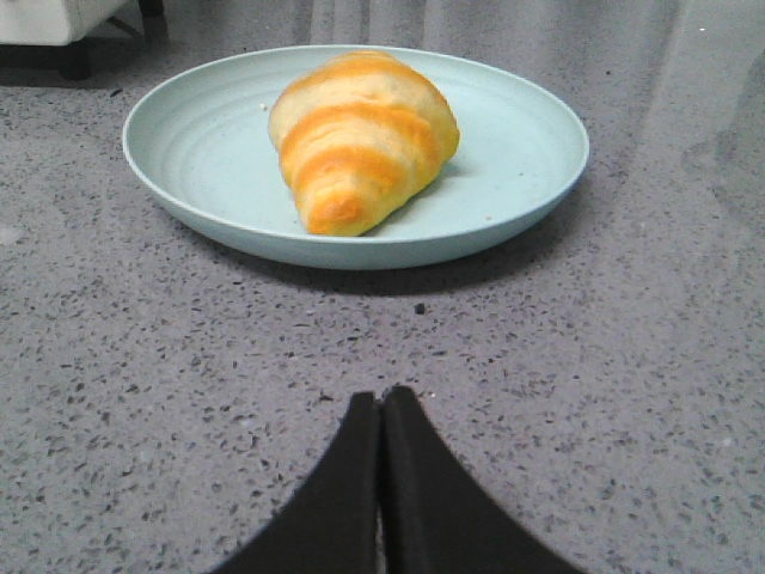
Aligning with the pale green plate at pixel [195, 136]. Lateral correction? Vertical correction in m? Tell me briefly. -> The move is 0.091 m left and 0.033 m up.
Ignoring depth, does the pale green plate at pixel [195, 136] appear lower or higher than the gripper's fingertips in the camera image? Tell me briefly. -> In the camera image, the pale green plate at pixel [195, 136] appears higher than the gripper's fingertips.
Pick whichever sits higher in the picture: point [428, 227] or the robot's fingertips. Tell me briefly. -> Point [428, 227] is higher in the picture.
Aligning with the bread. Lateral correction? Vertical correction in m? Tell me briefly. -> The move is 0.008 m left and 0.043 m up.
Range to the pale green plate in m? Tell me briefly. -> The camera is 0.285 m from the pale green plate.
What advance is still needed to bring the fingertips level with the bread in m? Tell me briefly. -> Approximately 0.135 m.
